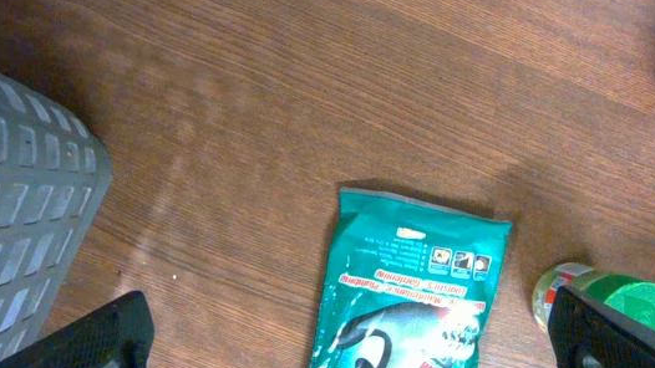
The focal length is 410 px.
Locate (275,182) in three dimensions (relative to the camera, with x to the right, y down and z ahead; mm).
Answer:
(-42, -2, 340)

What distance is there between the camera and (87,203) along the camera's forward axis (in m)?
0.311

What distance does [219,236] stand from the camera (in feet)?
1.109

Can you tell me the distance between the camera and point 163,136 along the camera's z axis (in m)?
0.343

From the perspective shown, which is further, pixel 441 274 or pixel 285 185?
pixel 285 185

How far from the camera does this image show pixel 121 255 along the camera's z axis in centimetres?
33.8

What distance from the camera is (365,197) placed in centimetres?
32.6

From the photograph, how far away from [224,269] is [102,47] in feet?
0.700

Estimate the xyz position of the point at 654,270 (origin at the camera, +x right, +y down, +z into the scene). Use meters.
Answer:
(0.281, 0.075, 0.329)

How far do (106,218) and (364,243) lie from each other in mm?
210

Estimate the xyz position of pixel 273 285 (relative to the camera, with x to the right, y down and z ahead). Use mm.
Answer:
(-43, 82, 335)

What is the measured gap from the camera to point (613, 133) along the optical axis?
33.6cm

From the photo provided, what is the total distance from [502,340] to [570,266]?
0.082 m

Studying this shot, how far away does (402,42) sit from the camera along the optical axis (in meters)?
0.344

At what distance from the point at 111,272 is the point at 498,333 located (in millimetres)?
320

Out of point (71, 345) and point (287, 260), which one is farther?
point (287, 260)

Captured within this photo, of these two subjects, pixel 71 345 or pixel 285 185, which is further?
pixel 285 185

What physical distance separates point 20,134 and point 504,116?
33.5 cm

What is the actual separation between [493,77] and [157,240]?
0.315m

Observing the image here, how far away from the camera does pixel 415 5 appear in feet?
1.134

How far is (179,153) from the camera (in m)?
0.342

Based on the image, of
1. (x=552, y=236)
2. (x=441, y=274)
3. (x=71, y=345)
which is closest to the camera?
(x=71, y=345)

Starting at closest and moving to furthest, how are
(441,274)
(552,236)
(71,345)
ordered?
(71,345) → (441,274) → (552,236)
